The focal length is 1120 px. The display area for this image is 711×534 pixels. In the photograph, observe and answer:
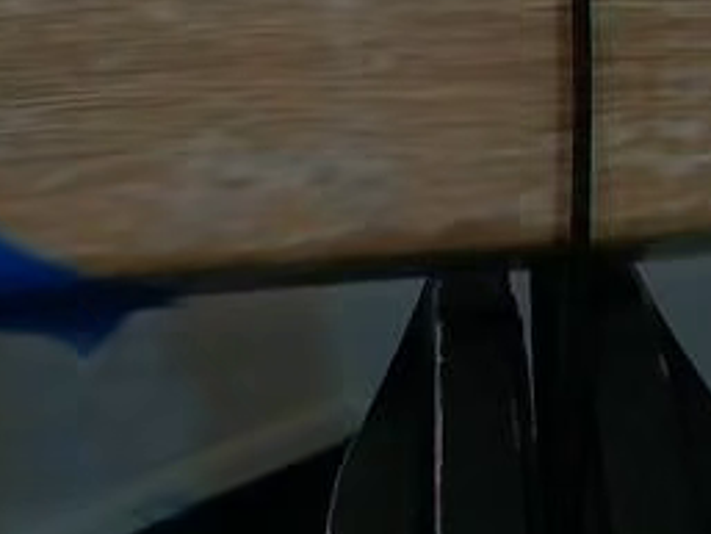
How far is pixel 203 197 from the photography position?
9.6 centimetres

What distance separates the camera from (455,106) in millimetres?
92

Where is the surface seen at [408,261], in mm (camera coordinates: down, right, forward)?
(-1, 4, 88)

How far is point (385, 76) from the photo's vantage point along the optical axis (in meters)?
0.100

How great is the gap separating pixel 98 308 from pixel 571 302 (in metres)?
0.039

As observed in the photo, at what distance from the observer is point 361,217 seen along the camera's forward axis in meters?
0.092

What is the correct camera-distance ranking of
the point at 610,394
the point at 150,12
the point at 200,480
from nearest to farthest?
the point at 610,394, the point at 150,12, the point at 200,480

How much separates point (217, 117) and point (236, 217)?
0.010 meters

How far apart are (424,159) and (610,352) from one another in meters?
0.021

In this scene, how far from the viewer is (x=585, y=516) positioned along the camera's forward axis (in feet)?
0.256

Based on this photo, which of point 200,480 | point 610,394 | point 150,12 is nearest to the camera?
point 610,394

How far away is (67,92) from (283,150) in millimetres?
21

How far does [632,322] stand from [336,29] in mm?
38

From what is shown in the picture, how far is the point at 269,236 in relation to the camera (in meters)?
0.093

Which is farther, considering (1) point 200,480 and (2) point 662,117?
(1) point 200,480

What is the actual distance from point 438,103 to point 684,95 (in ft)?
0.073

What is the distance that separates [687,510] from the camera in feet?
0.243

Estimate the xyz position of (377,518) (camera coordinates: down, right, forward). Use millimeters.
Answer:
(16, 1, 76)

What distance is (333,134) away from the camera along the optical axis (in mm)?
97

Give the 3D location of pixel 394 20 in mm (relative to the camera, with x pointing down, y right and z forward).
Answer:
(-22, 3, 97)

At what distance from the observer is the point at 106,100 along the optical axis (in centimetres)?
10.1

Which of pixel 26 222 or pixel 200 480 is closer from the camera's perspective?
pixel 26 222
